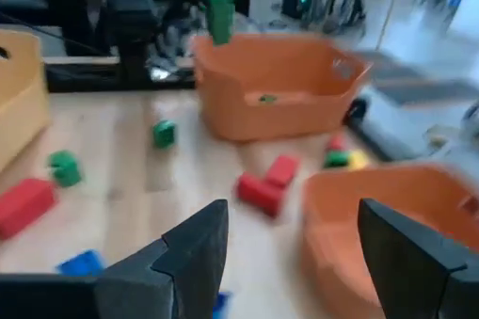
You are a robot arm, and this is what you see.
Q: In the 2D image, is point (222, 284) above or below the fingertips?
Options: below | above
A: below
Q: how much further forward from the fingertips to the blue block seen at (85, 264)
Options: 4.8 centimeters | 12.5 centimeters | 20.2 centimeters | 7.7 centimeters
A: 12.5 centimeters
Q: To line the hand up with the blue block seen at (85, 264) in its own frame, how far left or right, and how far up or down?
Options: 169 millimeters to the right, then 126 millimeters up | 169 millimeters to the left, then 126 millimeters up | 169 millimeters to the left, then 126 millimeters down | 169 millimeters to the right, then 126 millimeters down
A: 169 millimeters to the left, then 126 millimeters down
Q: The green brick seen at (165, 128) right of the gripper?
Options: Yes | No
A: No
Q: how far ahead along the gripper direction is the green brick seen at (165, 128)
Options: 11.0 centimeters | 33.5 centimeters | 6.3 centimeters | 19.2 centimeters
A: 33.5 centimeters
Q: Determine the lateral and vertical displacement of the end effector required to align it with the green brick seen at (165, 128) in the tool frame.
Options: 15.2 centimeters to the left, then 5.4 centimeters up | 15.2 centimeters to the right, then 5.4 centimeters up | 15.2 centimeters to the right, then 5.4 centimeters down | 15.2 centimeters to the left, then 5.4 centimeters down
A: 15.2 centimeters to the left, then 5.4 centimeters down
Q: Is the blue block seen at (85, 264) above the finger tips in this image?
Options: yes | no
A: no
